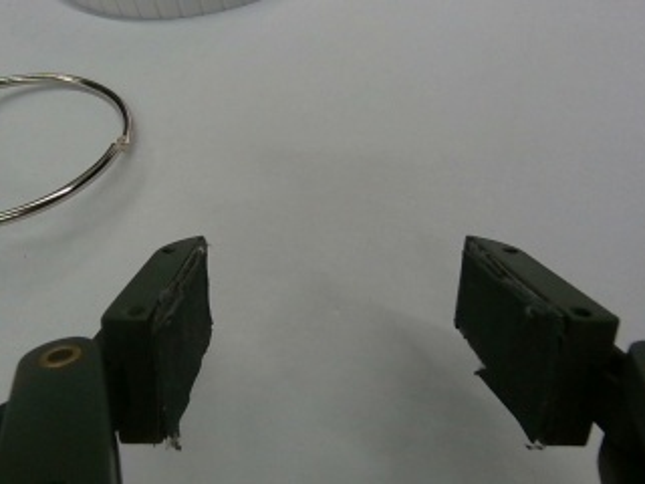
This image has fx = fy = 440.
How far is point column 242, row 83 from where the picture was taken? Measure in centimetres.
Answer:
Around 18.0 cm
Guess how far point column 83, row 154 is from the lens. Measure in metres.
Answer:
Around 0.162 m
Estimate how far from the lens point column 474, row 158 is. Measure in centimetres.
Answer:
Around 15.9 cm
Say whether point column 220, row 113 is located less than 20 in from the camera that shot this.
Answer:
Yes
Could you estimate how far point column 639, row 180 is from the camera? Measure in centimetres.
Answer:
Around 15.4 cm
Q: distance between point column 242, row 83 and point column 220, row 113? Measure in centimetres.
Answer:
Around 1.9 cm
